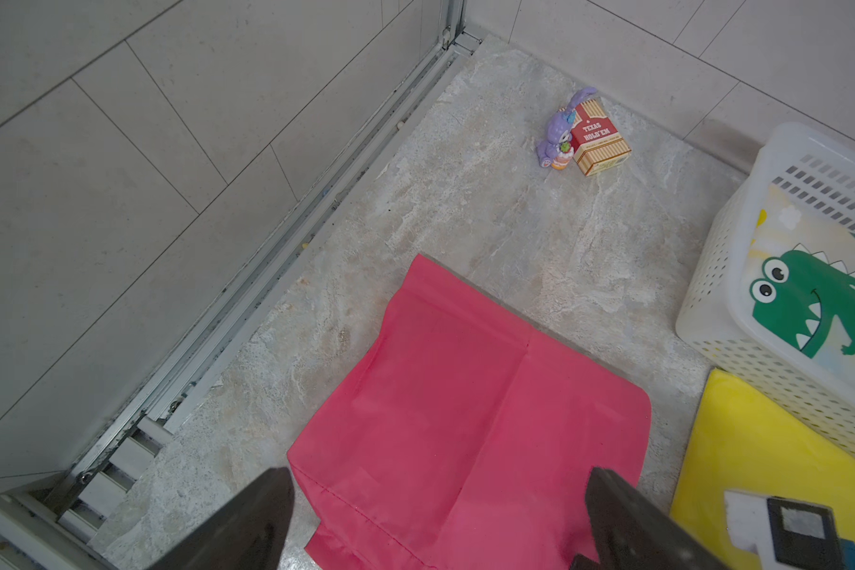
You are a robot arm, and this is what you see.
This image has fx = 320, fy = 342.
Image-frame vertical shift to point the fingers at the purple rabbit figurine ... up
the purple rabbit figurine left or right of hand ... right
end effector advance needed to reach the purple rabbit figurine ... 368 mm
